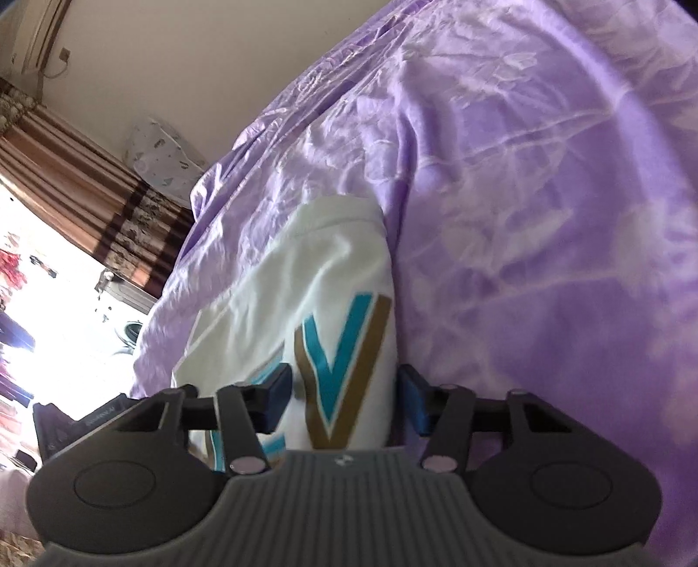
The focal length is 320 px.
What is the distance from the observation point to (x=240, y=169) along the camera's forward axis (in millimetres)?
577

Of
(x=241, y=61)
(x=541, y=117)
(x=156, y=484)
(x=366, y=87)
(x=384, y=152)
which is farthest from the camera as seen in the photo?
(x=241, y=61)

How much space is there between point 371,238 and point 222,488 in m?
0.160

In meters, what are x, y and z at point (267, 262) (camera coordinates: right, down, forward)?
(-0.055, -0.022, 0.232)

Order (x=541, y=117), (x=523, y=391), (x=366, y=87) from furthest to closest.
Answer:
(x=366, y=87), (x=541, y=117), (x=523, y=391)

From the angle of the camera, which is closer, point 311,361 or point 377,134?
point 311,361

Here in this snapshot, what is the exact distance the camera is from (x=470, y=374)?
0.416ft

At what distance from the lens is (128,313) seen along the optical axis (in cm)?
182.5

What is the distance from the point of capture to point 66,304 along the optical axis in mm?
1745

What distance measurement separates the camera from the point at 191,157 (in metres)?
1.695

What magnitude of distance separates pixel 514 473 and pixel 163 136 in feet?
6.832

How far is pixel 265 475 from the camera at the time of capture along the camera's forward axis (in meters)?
0.052

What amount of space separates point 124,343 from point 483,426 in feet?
8.523

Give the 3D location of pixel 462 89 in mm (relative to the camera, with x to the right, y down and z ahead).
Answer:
(96, -163, 213)

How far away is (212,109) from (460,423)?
196.4 cm

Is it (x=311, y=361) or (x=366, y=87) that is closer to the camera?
(x=311, y=361)

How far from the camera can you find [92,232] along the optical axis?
123.3cm

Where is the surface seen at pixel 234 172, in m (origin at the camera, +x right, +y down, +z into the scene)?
(-0.213, -0.236, 0.586)

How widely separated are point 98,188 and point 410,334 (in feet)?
6.249

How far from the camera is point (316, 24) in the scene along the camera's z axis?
1.201 meters

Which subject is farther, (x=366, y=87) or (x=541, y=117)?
(x=366, y=87)

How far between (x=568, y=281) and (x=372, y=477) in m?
0.110

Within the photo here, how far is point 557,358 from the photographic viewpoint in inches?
4.02
